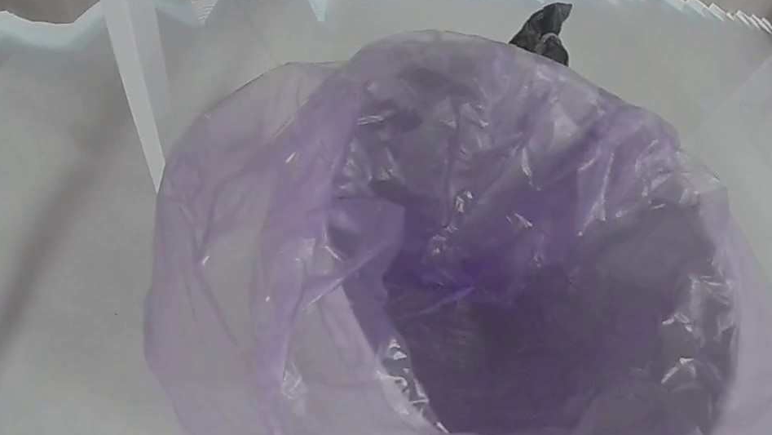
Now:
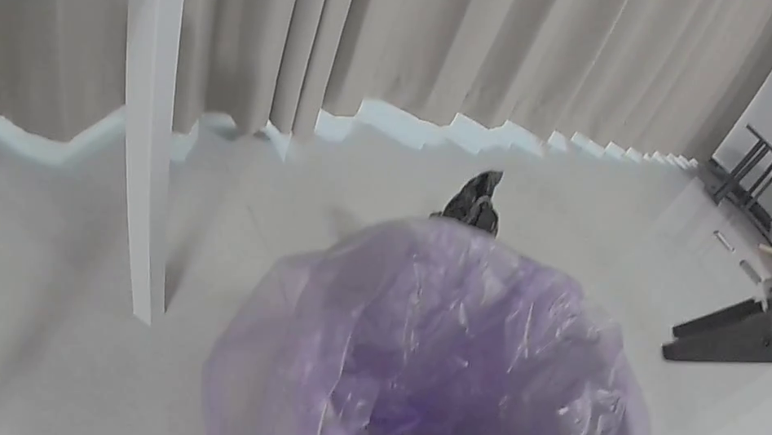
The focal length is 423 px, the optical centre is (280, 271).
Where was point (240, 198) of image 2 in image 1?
[269, 55]
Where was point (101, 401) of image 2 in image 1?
[128, 286]
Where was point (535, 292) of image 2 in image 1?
[618, 137]
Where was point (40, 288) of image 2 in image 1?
[59, 178]
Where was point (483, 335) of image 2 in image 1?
[551, 189]
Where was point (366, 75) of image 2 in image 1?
out of view
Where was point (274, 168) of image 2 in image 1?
[308, 23]
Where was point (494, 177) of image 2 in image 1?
[561, 11]
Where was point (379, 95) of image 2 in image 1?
out of view
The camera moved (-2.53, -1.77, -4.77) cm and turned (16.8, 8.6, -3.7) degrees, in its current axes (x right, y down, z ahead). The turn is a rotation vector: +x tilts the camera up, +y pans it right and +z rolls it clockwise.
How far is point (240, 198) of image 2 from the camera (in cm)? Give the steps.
Same point in image 1: (269, 55)
Lens distortion: too large to triangulate
Depth by eye ≈ 63.8 cm
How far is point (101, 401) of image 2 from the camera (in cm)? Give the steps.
Same point in image 1: (128, 286)
Lens distortion: too large to triangulate
Depth by eye ≈ 38.8 cm
